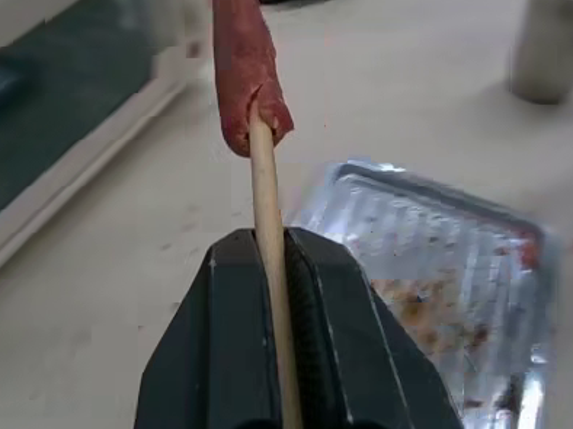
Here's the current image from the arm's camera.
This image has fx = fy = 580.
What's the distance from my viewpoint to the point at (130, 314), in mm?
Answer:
about 295 millimetres
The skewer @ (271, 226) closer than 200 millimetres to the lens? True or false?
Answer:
true
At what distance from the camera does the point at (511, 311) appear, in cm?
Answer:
about 29.6 centimetres
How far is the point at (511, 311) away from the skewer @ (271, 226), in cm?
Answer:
about 23.5 centimetres
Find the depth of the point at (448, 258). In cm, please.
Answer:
about 32.1 centimetres
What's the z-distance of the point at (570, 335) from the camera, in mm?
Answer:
about 290 millimetres
